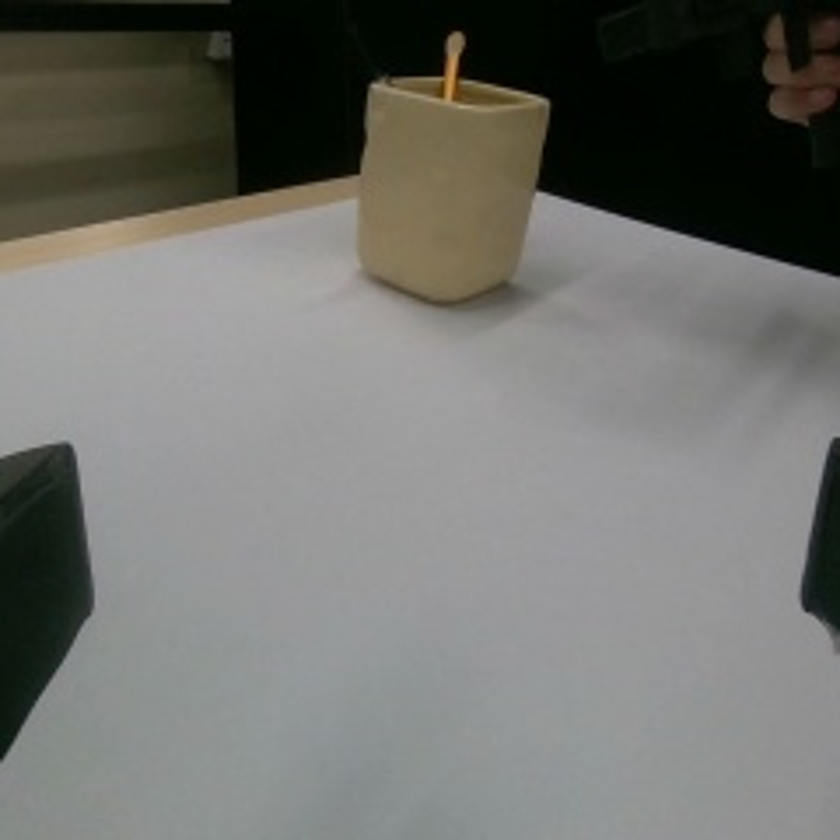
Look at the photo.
Question: What width must the gripper clear to close on the cup?
Answer: Around 9.6 centimeters across.

Question: How far off is the cup from whoever took this picture?
Answer: 39.2 centimeters or so.

